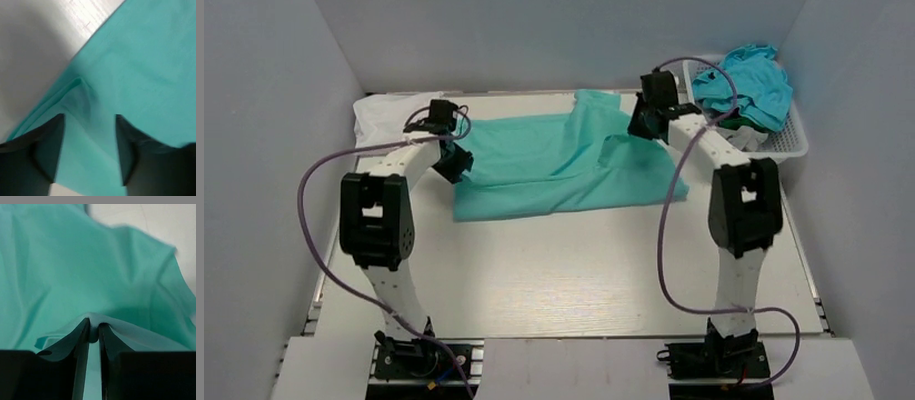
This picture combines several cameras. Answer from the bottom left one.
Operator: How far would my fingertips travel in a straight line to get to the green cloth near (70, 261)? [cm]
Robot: 12.7 centimetres
